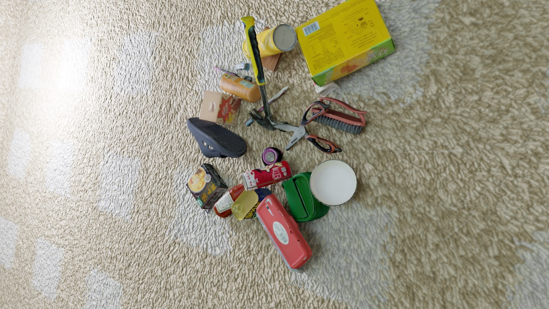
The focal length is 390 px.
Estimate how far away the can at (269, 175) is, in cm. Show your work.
Opposite edges: (242, 182), (290, 168)
Physical size ≈ 13.7 cm
Size in pixels = √((290 - 242)² + (182 - 168)²) = 50 px
Depth = focal length · physical size / size in pixels = 390 · 13.7 / 50 = 106.9 cm
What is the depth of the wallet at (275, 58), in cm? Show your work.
Opposite edges: (269, 27), (267, 69)
Physical size ≈ 12.6 cm
Size in pixels = √((269 - 267)² + (69 - 27)²) = 42 px
Depth = focal length · physical size / size in pixels = 390 · 12.6 / 42 = 117.0 cm
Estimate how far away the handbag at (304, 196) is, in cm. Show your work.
Opposite edges: (292, 176), (315, 219)
Physical size ≈ 13.1 cm
Size in pixels = √((315 - 292)² + (219 - 176)²) = 49 px
Depth = focal length · physical size / size in pixels = 390 · 13.1 / 49 = 104.3 cm
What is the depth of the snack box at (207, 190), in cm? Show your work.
Opposite edges: (218, 173), (195, 199)
Physical size ≈ 11.2 cm
Size in pixels = √((218 - 195)² + (199 - 173)²) = 35 px
Depth = focal length · physical size / size in pixels = 390 · 11.2 / 35 = 124.8 cm
